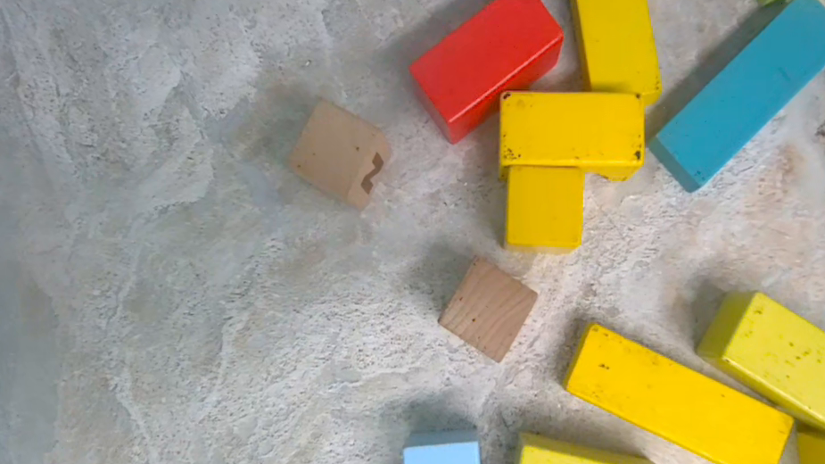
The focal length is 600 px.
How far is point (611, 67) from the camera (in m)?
0.253
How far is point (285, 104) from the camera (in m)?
0.268
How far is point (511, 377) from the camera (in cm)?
25.9
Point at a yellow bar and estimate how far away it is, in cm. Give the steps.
Location: (637, 384)
Endpoints: (576, 356), (781, 452)
Apparent span = √((781 - 576)² + (452 - 356)²) = 226 px
True span ≈ 9.0 cm
Depth = focal length × true span / apparent span = 600 × 9.0 / 226 = 23.9 cm
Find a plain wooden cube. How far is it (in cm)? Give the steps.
Location: (339, 157)
Endpoints: (301, 134), (378, 173)
Apparent span = √((378 - 301)² + (173 - 134)²) = 86 px
True span ≈ 3.3 cm
Depth = focal length × true span / apparent span = 600 × 3.3 / 86 = 23.0 cm
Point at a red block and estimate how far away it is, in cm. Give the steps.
Location: (499, 53)
Endpoints: (428, 108), (548, 13)
Apparent span = √((548 - 428)² + (108 - 13)²) = 153 px
True span ≈ 6.0 cm
Depth = focal length × true span / apparent span = 600 × 6.0 / 153 = 23.5 cm
